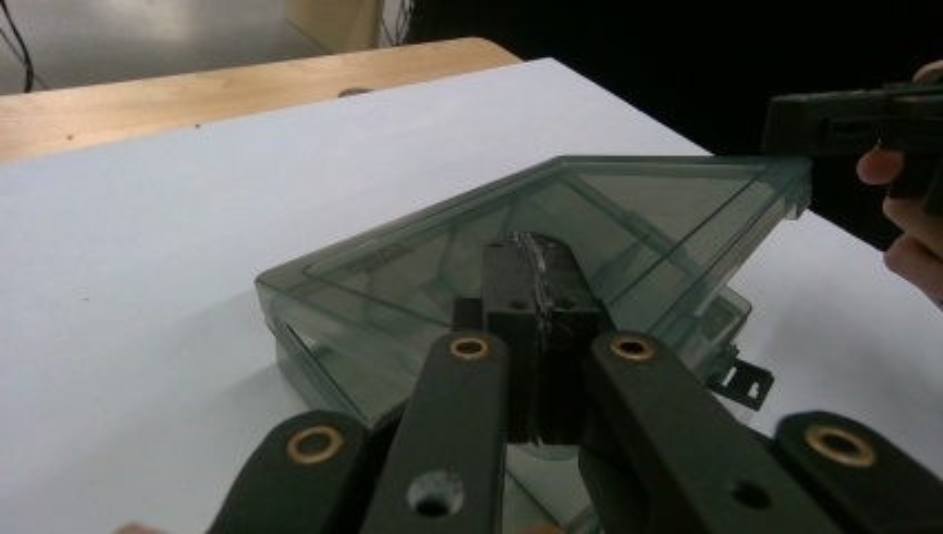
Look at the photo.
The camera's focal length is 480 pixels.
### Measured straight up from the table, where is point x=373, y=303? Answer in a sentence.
Point x=373, y=303 is 61 mm above the table.

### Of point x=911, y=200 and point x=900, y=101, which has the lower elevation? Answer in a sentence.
Of point x=911, y=200 and point x=900, y=101, point x=911, y=200 is lower.

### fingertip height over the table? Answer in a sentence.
The tool tip's height over the table is 113 mm.

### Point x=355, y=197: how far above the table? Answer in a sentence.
Point x=355, y=197 is 0 mm above the table.

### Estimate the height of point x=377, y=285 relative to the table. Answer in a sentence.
Measured up from the table, point x=377, y=285 is at 57 mm.

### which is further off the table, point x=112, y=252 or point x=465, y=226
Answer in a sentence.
The one that's higher is point x=465, y=226.

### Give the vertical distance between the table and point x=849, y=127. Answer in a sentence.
Measured up from the table, point x=849, y=127 is at 132 mm.

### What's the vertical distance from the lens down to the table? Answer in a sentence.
The camera is 187 mm above the table.

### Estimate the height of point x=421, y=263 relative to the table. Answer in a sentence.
Relative to the table, the height of point x=421, y=263 is 56 mm.

